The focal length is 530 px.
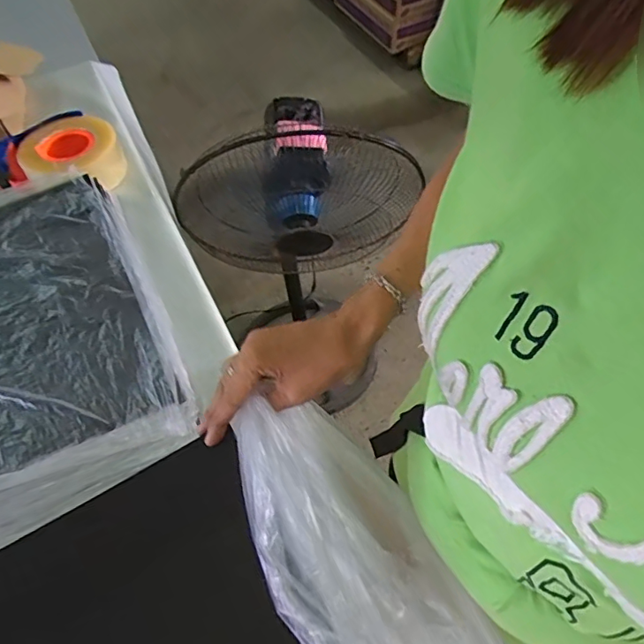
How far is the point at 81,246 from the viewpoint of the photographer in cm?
63.0

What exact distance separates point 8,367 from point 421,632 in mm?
459

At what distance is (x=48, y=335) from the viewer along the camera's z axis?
0.556 metres

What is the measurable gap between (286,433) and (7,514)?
0.865 feet

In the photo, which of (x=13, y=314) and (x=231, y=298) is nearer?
(x=13, y=314)

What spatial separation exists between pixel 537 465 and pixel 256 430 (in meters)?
0.222

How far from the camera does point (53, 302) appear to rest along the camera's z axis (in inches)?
22.88

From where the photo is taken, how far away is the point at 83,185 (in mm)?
683

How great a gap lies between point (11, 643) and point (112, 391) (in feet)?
0.722

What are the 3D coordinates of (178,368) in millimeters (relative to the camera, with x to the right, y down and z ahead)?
(-144, 47, 528)

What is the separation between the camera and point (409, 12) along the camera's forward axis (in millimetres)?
2424

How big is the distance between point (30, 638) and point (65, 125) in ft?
2.127

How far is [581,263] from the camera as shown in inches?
7.43

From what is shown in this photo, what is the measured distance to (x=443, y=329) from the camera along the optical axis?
0.807 ft

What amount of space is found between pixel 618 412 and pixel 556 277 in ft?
0.176

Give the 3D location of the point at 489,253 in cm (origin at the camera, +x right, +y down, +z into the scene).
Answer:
(6.8, -2.8, 21.7)

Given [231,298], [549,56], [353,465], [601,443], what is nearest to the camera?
[549,56]

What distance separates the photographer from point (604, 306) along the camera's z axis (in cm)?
18.8

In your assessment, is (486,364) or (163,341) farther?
(163,341)

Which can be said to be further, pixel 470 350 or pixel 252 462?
pixel 252 462

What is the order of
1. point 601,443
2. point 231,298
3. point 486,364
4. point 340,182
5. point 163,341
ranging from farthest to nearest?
point 231,298, point 340,182, point 163,341, point 486,364, point 601,443

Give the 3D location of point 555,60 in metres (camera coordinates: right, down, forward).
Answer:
(0.073, -0.082, 0.170)

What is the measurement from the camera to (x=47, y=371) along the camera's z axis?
0.528 m
